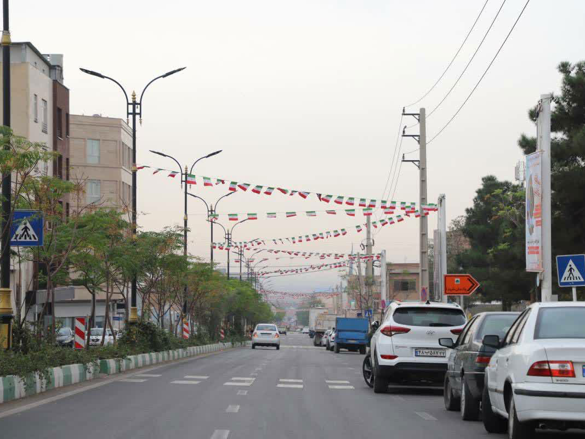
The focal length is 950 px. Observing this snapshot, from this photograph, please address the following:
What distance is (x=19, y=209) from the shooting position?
20712 mm

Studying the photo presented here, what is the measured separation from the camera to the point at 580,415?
9.02m

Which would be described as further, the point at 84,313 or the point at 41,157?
the point at 84,313

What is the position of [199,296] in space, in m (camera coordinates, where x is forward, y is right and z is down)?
(60.17, -5.86, 4.87)

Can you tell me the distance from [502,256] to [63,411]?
34.1 meters

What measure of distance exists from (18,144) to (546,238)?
39.7 feet

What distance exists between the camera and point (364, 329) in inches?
2266

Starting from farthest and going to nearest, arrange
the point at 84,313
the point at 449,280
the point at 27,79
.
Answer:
the point at 84,313 > the point at 27,79 > the point at 449,280

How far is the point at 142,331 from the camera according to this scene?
114 ft

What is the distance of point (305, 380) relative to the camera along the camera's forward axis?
23251 millimetres

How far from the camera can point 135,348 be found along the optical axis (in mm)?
32262

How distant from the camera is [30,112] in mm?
54101

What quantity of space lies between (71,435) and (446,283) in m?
23.0

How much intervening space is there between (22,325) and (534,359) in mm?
14571

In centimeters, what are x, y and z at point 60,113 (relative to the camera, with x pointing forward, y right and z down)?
(6001, -1464, -669)

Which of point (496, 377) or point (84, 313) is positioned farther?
point (84, 313)

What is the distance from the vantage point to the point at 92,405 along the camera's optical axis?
49.5 ft

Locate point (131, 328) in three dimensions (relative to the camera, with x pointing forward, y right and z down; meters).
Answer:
(33.64, -5.70, 3.85)

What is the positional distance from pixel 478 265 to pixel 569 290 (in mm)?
27495

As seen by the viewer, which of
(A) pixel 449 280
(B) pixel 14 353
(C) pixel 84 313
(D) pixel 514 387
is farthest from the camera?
(C) pixel 84 313

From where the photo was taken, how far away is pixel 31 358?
18856mm

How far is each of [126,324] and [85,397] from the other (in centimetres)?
1783

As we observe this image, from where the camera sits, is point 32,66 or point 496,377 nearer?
point 496,377
